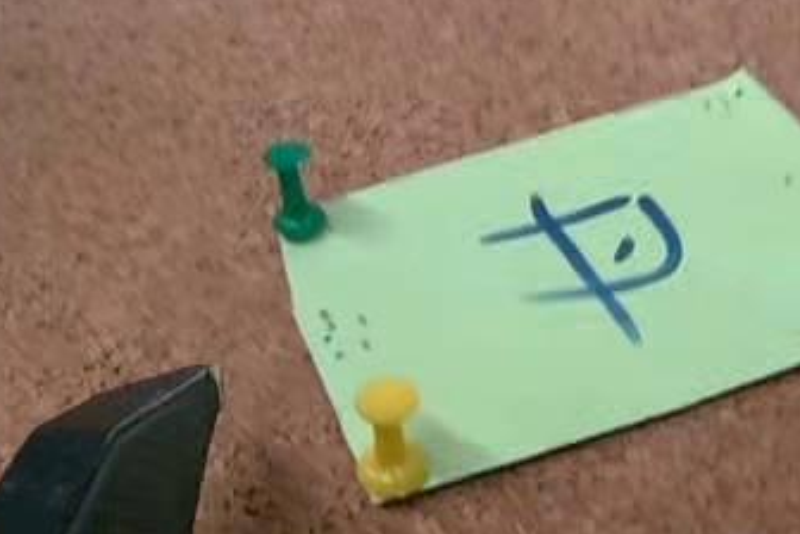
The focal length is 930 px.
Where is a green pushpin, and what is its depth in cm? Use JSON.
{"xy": [296, 191], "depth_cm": 13.1}
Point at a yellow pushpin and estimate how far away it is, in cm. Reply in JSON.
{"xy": [389, 435], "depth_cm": 10.2}
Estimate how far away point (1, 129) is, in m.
0.161
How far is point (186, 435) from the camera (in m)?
0.090
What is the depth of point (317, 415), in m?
0.114
